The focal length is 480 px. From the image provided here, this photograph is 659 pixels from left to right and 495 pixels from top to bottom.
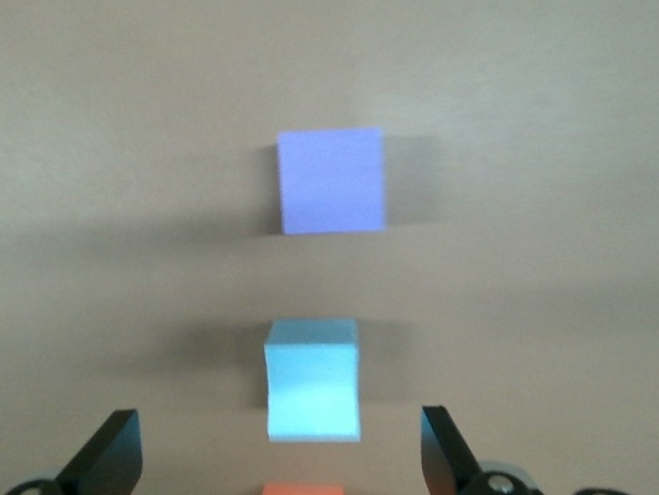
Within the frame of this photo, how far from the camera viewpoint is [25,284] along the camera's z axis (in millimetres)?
352

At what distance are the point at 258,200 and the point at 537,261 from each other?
0.200 meters

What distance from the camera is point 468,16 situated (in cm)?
31.3

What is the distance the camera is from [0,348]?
361mm

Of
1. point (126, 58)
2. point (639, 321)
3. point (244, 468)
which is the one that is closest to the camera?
point (126, 58)

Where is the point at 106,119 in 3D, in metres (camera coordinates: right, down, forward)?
(-0.158, -0.091, 0.330)

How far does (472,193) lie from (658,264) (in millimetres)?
139

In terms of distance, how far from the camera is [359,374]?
359mm

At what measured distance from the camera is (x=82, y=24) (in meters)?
0.320

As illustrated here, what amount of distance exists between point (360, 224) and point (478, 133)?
114mm

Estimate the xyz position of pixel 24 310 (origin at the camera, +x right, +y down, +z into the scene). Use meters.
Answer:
(-0.234, 0.048, 0.356)

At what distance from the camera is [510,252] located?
338mm

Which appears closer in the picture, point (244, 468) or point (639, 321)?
point (639, 321)

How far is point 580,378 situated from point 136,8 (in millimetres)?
408

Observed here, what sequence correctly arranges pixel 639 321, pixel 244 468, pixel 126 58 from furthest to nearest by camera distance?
pixel 244 468
pixel 639 321
pixel 126 58

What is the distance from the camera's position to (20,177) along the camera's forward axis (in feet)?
1.111

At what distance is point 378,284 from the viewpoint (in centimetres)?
34.5

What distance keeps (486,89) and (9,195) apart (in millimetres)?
348

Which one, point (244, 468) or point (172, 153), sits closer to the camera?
point (172, 153)

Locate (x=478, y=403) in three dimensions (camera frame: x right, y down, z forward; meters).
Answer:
(0.110, 0.115, 0.358)

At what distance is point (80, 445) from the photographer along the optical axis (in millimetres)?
373

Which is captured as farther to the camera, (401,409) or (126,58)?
(401,409)

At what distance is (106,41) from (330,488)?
36.8cm
